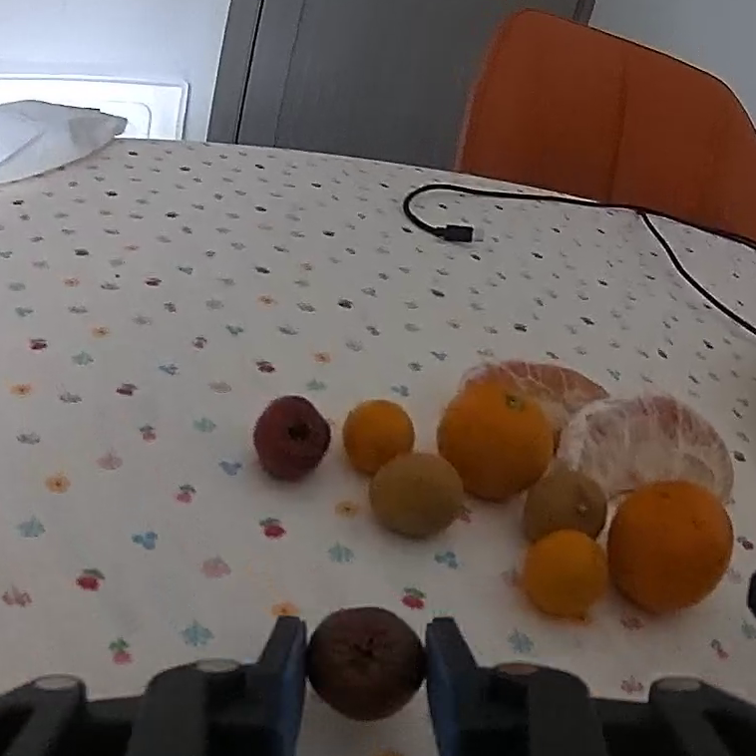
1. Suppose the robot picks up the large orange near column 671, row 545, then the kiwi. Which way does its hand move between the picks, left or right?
left
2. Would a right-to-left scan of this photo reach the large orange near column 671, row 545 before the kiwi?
yes
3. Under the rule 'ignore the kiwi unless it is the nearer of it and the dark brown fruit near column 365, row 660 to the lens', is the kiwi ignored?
yes
